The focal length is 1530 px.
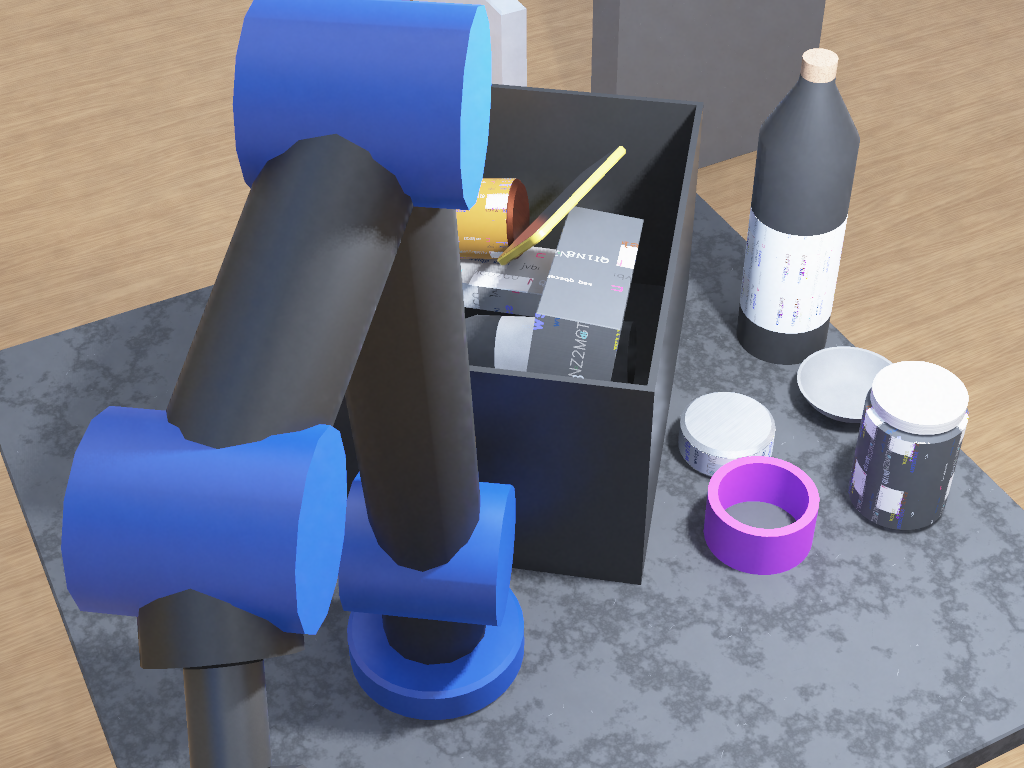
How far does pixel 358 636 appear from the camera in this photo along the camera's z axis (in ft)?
3.92

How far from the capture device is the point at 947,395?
49.23 inches

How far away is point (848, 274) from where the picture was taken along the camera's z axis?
2689 mm

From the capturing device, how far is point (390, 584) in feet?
3.61

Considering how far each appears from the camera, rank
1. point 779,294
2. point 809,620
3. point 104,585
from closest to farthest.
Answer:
1. point 104,585
2. point 809,620
3. point 779,294

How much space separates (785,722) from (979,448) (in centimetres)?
131.2

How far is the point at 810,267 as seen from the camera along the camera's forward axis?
1395 mm

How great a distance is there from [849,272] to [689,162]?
142.0cm

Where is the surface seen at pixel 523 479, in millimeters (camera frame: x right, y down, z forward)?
(9, 76, 1215)

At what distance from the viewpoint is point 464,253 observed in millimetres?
1406

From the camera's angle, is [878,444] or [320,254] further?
[878,444]

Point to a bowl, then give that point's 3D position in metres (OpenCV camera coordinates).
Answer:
(839, 380), at (0.311, -0.003, 1.451)

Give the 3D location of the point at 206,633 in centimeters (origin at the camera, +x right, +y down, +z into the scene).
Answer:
(-14.7, 12.0, 73.3)

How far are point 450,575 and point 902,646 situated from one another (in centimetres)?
38.8

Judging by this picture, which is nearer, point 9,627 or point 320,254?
point 320,254

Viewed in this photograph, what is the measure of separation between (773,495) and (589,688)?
0.843 feet

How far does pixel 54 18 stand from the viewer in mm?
3392

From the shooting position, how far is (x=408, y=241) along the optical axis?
83.5 cm
